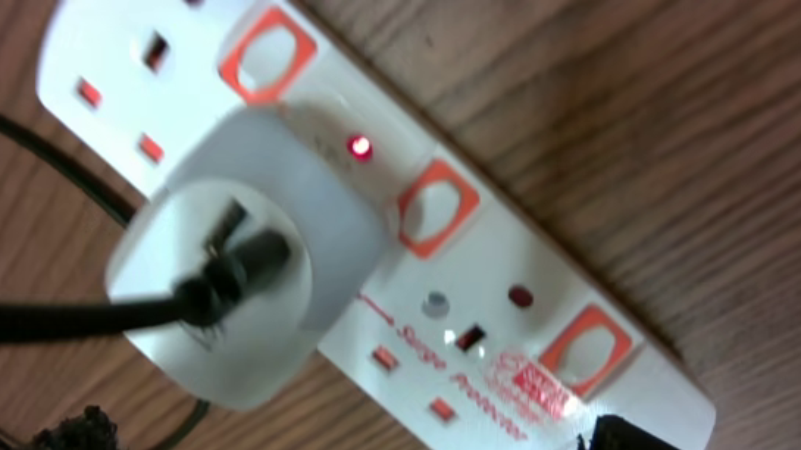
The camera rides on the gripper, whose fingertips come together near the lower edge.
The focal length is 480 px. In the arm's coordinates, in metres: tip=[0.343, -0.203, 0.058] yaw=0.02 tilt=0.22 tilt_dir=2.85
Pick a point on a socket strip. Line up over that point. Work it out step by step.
Socket strip: pixel (479, 338)
Spot straight below the gripper: (390, 339)
Offset right in the picture ≈ 0.024 m
Offset up in the picture ≈ 0.004 m
Picture right, in the arm's axes = (cos(yaw), sin(yaw)) = (cos(0.02), sin(0.02)) = (1.000, 0.020)
Picture up, in the arm's axes = (-sin(yaw), cos(yaw)) = (-0.020, 1.000)
Move = offset right × picture right + offset up × picture up = 0.024 × (1.000, 0.020) + 0.004 × (-0.020, 1.000) = (0.024, 0.004) m
Goal = tip + move = (0.343, -0.203) + (0.024, 0.004) = (0.367, -0.199) m
Distance to move = √(0.024² + 0.004²) = 0.024 m
Lined up before moving (within 0.02 m)? 0.024 ≥ 0.02, so no
